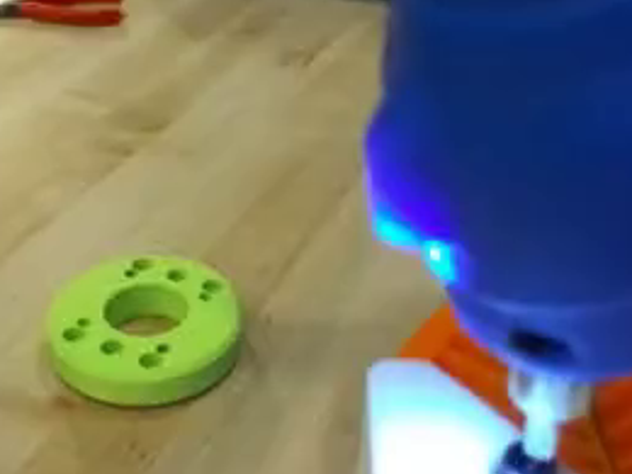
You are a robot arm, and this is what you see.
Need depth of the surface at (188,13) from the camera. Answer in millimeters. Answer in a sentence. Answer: The depth of the surface at (188,13) is 760 mm.
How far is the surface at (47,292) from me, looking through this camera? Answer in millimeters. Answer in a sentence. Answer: The surface at (47,292) is at a depth of 443 mm.
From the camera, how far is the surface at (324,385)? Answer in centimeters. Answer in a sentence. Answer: In camera coordinates, the surface at (324,385) has a depth of 40.0 cm.
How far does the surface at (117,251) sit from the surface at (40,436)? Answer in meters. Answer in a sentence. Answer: The straight-line distance between the surface at (40,436) and the surface at (117,251) is 0.132 m.
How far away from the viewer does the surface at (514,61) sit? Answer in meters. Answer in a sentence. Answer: The distance between the lens and the surface at (514,61) is 0.102 m.
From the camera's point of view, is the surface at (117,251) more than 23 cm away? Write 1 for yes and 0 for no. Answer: 1
